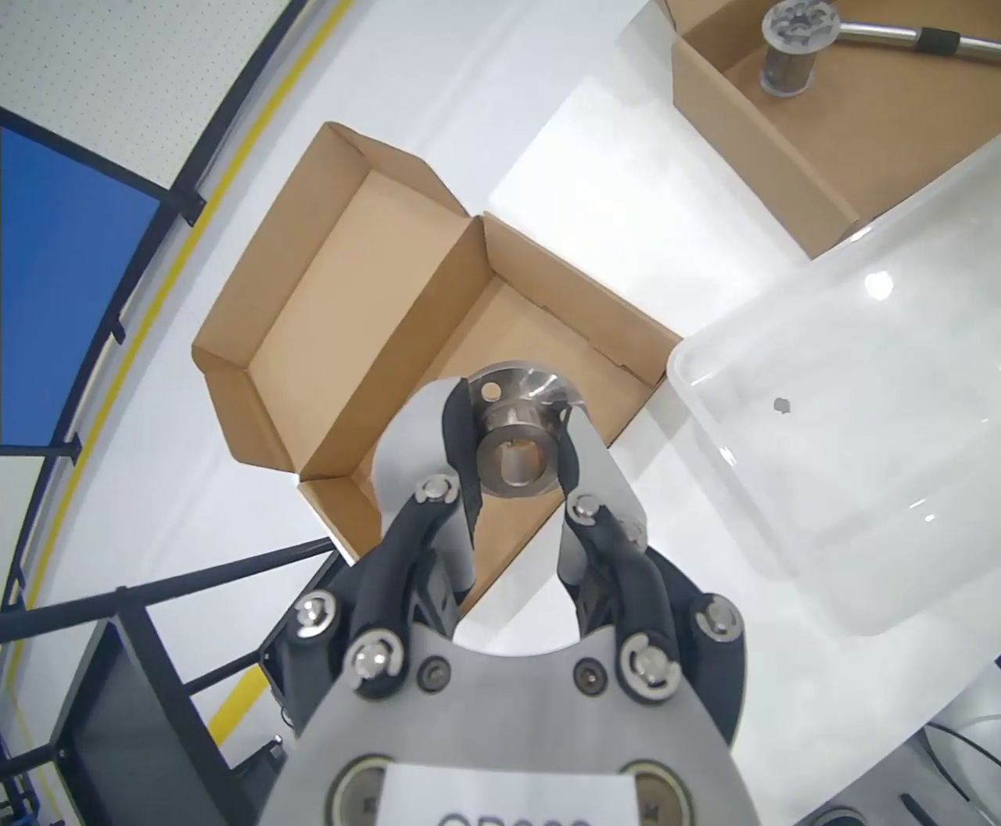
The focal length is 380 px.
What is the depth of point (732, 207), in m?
0.309
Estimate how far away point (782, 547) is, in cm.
28.1
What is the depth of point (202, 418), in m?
1.256
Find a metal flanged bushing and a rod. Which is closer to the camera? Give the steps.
Metal flanged bushing: at (519, 400), depth: about 13.6 cm
Rod: at (175, 586), depth: about 39.9 cm
Compare the depths: 13.6 < 39.9
Closer: metal flanged bushing
